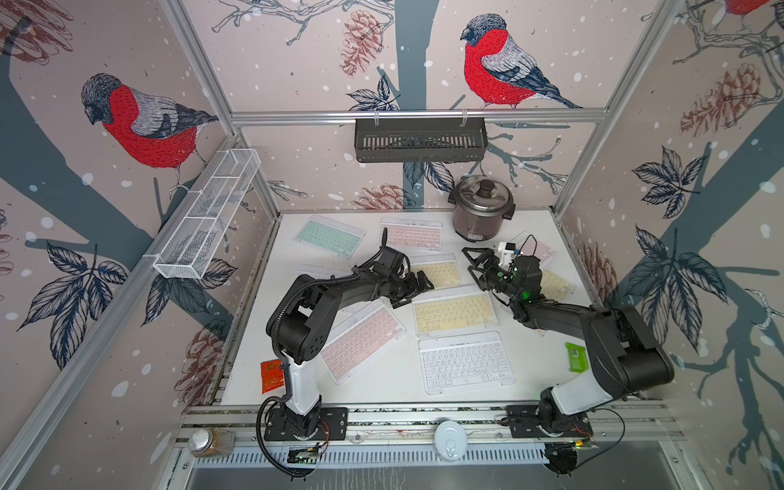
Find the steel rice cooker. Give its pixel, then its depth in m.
(483, 204), 0.999 m
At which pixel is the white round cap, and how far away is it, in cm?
(451, 439), 67.7 cm
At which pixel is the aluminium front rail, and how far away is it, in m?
(638, 423), 0.763 m
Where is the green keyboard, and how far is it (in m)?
(342, 239), 1.137 m
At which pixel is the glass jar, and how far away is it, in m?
(219, 442), 0.673 m
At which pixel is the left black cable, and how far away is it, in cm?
(262, 412), 70.9 cm
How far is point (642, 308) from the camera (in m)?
0.826
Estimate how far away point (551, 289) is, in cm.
98.7
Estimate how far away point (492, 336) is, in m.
0.887
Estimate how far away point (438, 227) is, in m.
1.175
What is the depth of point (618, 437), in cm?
70.9
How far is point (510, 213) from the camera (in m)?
1.017
